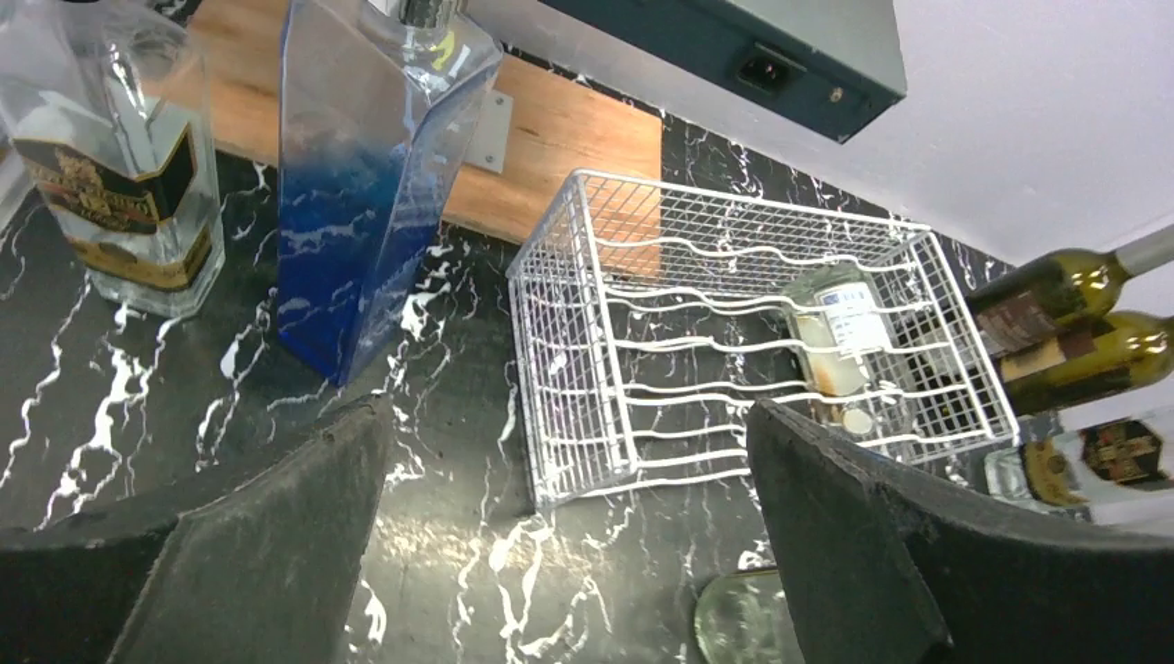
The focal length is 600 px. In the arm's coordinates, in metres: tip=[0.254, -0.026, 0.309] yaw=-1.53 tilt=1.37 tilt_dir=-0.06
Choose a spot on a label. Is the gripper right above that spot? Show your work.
Label: at (123, 204)
Where the gripper would land: (376, 550)
Offset right in the picture: about -0.158 m
Offset up in the picture: about 0.134 m
Picture right, in the arm's axes = (cos(yaw), sin(yaw)) = (cos(-1.53), sin(-1.53)) = (0.041, -0.999)
Picture up, in the arm's axes = (-sin(yaw), cos(yaw)) = (0.999, 0.041)
Move = offset right * picture right + offset up * picture up = -0.158 * (0.041, -0.999) + 0.134 * (0.999, 0.041) = (0.127, 0.163) m
Goal = tip + move = (0.254, -0.026) + (0.127, 0.163) = (0.381, 0.137) m
Length of the move = sqrt(0.127^2 + 0.163^2) = 0.207 m
Lined up (within 0.02 m)? 0.207 >= 0.02, so no
